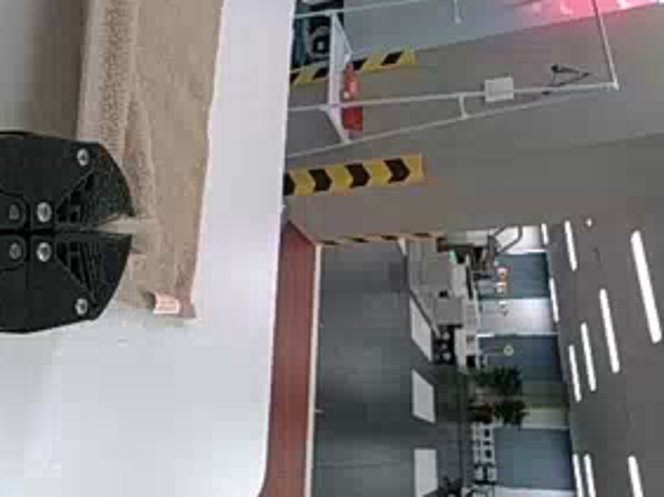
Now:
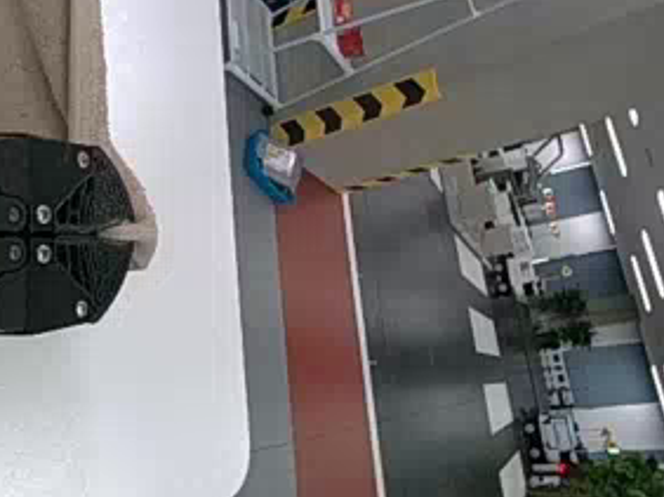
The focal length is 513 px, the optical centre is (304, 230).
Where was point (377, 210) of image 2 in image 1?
[345, 266]
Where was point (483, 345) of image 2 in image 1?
[421, 409]
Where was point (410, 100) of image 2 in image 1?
[396, 176]
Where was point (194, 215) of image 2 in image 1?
[256, 291]
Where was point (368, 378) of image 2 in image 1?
[311, 425]
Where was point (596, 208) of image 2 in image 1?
[544, 294]
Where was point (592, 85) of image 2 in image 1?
[554, 195]
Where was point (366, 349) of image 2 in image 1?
[313, 398]
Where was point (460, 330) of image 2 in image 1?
[401, 392]
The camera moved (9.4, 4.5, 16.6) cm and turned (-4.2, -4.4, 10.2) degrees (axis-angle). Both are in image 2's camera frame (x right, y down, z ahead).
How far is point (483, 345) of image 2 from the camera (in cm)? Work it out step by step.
In image 1: (421, 409)
Lens distortion: small
With the camera's turn undone = (421, 409) rotated by (4.2, 4.4, -10.2) degrees = (487, 345)
Shift in x = 487 - 483 = 4 px, too small to triangulate
Depth ≈ 658.9 cm
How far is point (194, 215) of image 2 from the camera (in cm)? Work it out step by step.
In image 1: (256, 291)
Lens distortion: small
With the camera's turn undone = (256, 291) rotated by (4.2, 4.4, -10.2) degrees = (304, 257)
Shift in x = 304 - 194 = 110 px
Pixels from centre = 304 - 304 = 0 px
Depth = (focal length * move right - pixels from centre * move ahead) / shift = (513 * 9.4 - 0 * 16.6) / 110 = (4822.2 - 0) / 110 = 4822.2 / 110 = 43.8 cm
